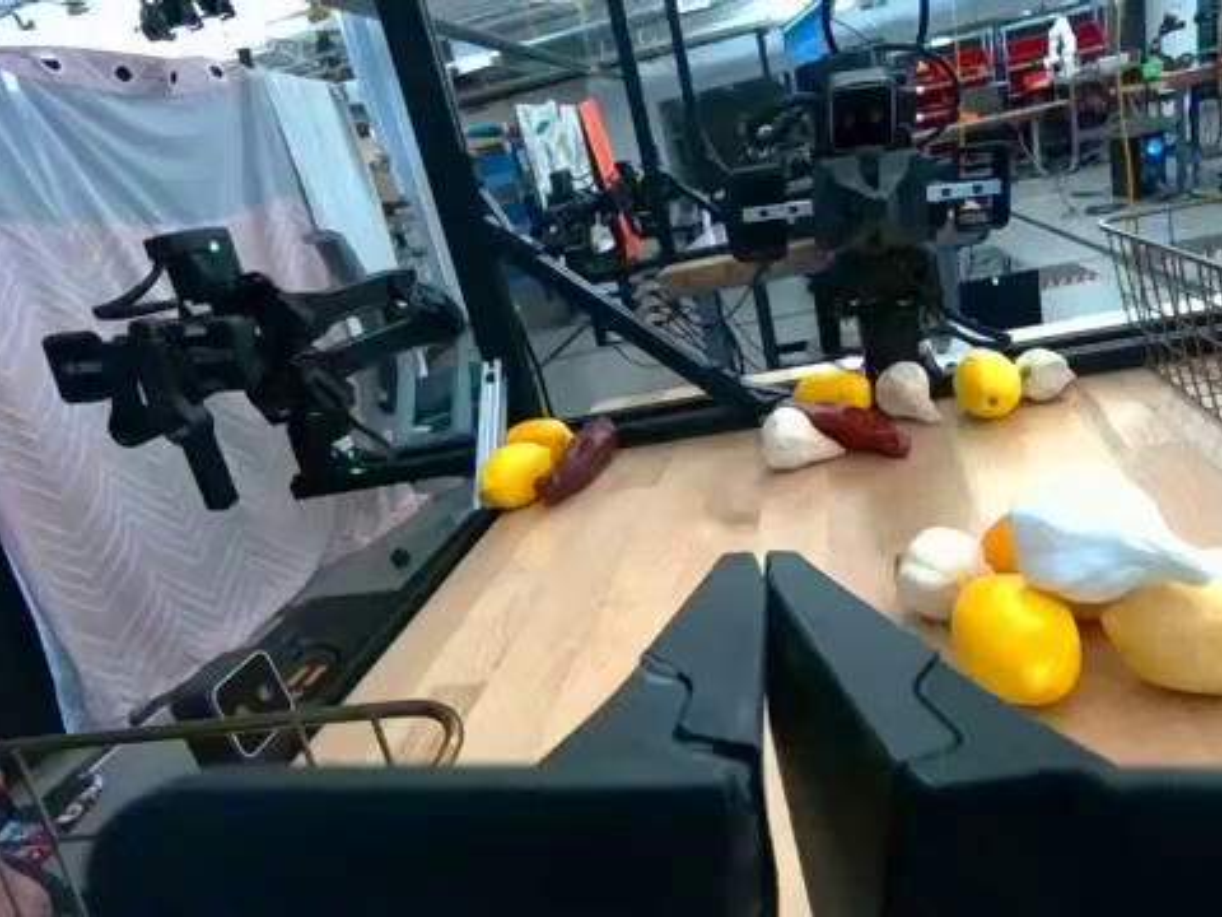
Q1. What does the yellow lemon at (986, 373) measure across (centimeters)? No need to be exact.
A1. Edge to edge, the yellow lemon at (986, 373) spans 5 cm.

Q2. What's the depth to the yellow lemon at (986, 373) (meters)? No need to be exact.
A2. Relative to the camera, the yellow lemon at (986, 373) sits at a depth of 0.65 m.

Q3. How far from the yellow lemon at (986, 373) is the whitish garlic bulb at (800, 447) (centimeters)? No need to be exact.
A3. The whitish garlic bulb at (800, 447) and the yellow lemon at (986, 373) sit about 16 cm from each other.

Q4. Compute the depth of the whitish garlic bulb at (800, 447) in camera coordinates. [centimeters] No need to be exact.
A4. The distance from the camera to the whitish garlic bulb at (800, 447) is 64 cm.

